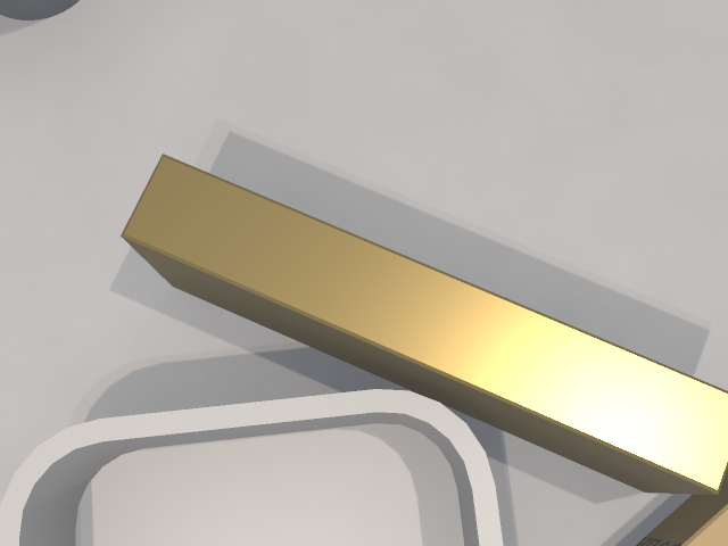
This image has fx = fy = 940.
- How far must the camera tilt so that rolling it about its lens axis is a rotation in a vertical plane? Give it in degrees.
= 77
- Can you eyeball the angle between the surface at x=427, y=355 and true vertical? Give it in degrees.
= 90
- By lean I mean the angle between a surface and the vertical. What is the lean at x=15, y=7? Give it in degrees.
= 10
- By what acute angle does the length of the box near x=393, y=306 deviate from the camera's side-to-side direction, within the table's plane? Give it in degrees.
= 24
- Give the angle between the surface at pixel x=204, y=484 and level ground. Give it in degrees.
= 0
